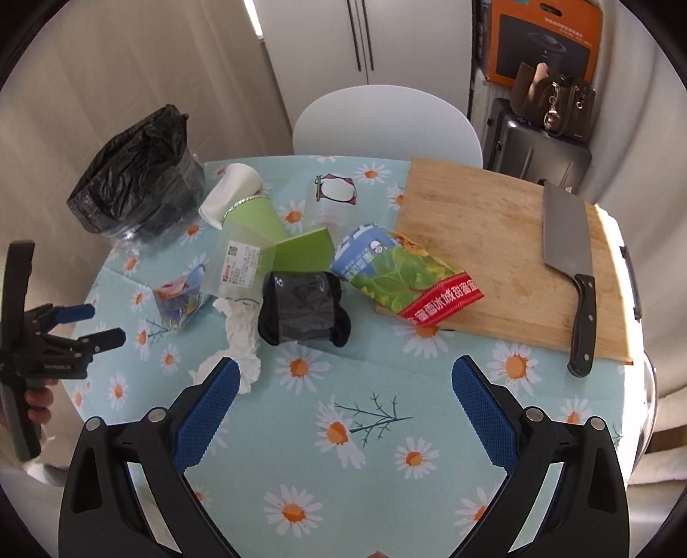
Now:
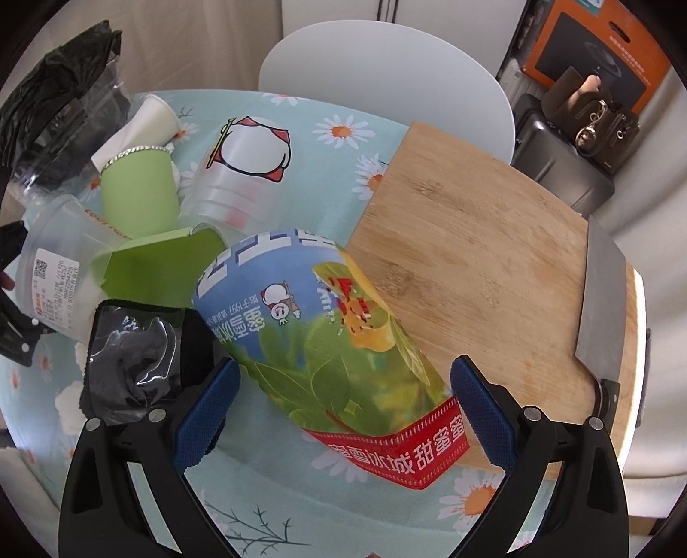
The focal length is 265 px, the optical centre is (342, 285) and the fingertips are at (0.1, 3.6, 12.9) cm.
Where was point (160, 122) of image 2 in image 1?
[252, 181]
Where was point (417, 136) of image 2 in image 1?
[417, 166]
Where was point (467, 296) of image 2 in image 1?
[464, 243]
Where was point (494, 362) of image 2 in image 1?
[488, 272]
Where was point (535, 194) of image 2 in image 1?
[498, 180]
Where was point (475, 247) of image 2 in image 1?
[463, 218]
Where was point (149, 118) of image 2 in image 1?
[244, 178]
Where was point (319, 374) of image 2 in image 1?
[401, 267]
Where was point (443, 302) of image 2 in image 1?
[451, 248]
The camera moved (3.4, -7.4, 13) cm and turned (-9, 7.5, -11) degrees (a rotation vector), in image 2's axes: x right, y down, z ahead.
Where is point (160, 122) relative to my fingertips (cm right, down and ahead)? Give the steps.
In image 1: (252, 181)
Lens distortion: too large to triangulate
Estimated depth ≈ 16.7 cm
Right of the camera ≈ -17.0 cm
Down from the camera ≈ -15.2 cm
Offset = (right, down, depth) − fingertips = (-17.0, -15.2, 16.7) − (0.1, 3.6, 12.9) = (-17.1, -18.8, 3.8) cm
Would closing now pinch that exact spot? no
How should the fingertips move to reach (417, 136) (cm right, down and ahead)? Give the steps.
In image 1: (417, 166)
Lens distortion: too large to triangulate
Estimated depth ≈ 19.7 cm
Right of the camera ≈ 6.5 cm
Down from the camera ≈ -13.0 cm
Offset = (right, down, depth) − fingertips = (6.5, -13.0, 19.7) − (0.1, 3.6, 12.9) = (6.4, -16.6, 6.8) cm
Would closing now pinch that exact spot? no
